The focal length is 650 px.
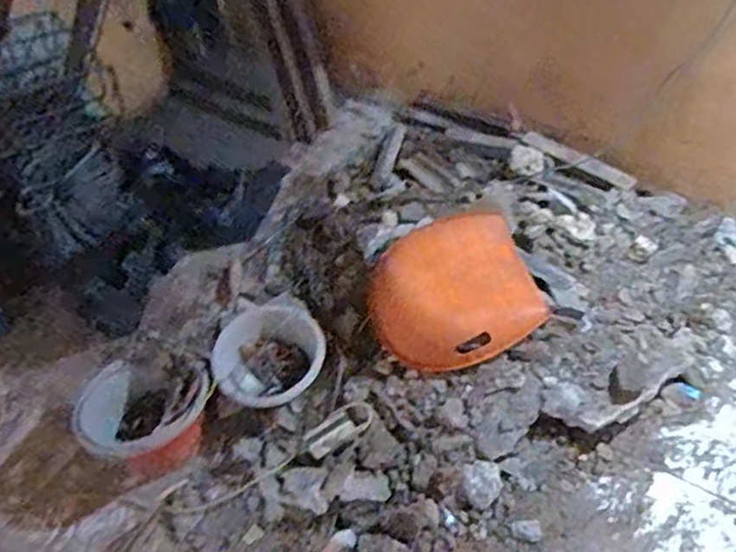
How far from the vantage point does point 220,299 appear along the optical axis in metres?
2.018

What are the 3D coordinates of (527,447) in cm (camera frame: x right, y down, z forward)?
(38.1, 40.9, 151.0)

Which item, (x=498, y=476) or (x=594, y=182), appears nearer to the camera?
(x=498, y=476)

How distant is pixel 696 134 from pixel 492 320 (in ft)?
3.178

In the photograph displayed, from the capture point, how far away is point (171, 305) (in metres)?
2.016

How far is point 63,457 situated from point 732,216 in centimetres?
202.8

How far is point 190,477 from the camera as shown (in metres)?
1.601

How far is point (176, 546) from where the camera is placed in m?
1.527

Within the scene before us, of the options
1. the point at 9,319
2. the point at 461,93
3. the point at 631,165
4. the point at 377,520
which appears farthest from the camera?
the point at 461,93

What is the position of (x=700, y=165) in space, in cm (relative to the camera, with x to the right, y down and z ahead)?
(105.0, -34.9, 195.5)

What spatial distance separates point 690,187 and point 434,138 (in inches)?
35.80

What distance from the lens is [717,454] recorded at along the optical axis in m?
1.496

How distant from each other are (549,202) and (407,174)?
0.535 metres

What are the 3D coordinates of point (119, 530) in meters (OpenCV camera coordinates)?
(-0.554, 0.581, 1.564)

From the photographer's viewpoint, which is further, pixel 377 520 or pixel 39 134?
pixel 39 134

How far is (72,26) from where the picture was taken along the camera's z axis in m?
2.418

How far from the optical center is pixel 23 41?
2229mm

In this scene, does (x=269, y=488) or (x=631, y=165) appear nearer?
(x=269, y=488)

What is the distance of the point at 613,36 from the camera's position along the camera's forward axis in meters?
2.172

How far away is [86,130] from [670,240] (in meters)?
1.798

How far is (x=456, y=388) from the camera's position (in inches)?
59.86

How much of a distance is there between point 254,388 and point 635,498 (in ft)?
3.180

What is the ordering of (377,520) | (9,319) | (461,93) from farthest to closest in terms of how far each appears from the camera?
(461,93), (9,319), (377,520)
